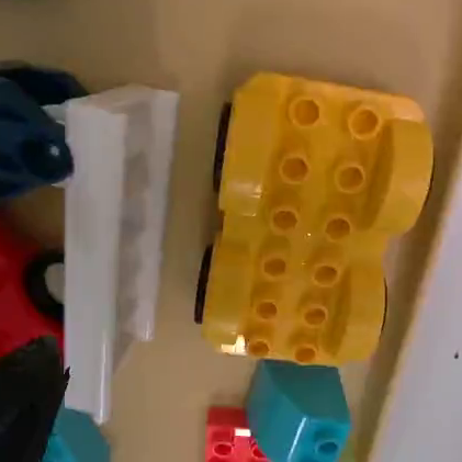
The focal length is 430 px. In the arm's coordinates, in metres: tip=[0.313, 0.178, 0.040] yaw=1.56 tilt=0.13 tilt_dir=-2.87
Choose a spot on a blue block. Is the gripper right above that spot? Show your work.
Blue block: at (297, 407)
Where the gripper would land: (274, 269)
Gap right in the picture ≈ 0.009 m
Gap up in the picture ≈ -0.059 m
Picture right, in the arm's axes = (cos(yaw), sin(yaw)) = (cos(1.56), sin(1.56)) = (0.011, 1.000)
Picture up, in the arm's axes = (-sin(yaw), cos(yaw)) = (-1.000, 0.011)
Move = gap right × picture right + gap up × picture up = 0.009 × (0.011, 1.000) + (-0.059) × (-1.000, 0.011) = (0.059, 0.008) m
New position = tip + move = (0.313, 0.178) + (0.059, 0.008) = (0.372, 0.186) m
Length of the move = √(0.059² + 0.008²) = 0.060 m
Lined up (within 0.02 m)? 0.060 ≥ 0.02, so no
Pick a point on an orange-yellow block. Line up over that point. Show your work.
Orange-yellow block: at (329, 160)
Where the gripper would land: (274, 269)
Gap right in the picture ≈ 0.016 m
Gap up in the picture ≈ 0.034 m
Picture right, in the arm's axes = (cos(yaw), sin(yaw)) = (cos(1.56), sin(1.56)) = (0.011, 1.000)
Picture up, in the arm's axes = (-sin(yaw), cos(yaw)) = (-1.000, 0.011)
Move = gap right × picture right + gap up × picture up = 0.016 × (0.011, 1.000) + 0.034 × (-1.000, 0.011) = (-0.034, 0.016) m
New position = tip + move = (0.313, 0.178) + (-0.034, 0.016) = (0.279, 0.194) m
Length of the move = √((-0.034)² + 0.016²) = 0.038 m
Lined up before the move (within 0.02 m)? 0.038 ≥ 0.02, so no
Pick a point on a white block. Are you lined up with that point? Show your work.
White block: at (120, 130)
Where the gripper would land: (274, 269)
Gap right in the picture ≈ -0.037 m
Gap up in the picture ≈ 0.046 m
Picture right, in the arm's axes = (cos(yaw), sin(yaw)) = (cos(1.56), sin(1.56)) = (0.011, 1.000)
Picture up, in the arm's axes = (-sin(yaw), cos(yaw)) = (-1.000, 0.011)
Move = gap right × picture right + gap up × picture up = -0.037 × (0.011, 1.000) + 0.046 × (-1.000, 0.011) = (-0.046, -0.036) m
New position = tip + move = (0.313, 0.178) + (-0.046, -0.036) = (0.267, 0.142) m
Length of the move = √((-0.046)² + (-0.036)²) = 0.058 m
Lined up (within 0.02 m)? 0.058 ≥ 0.02, so no
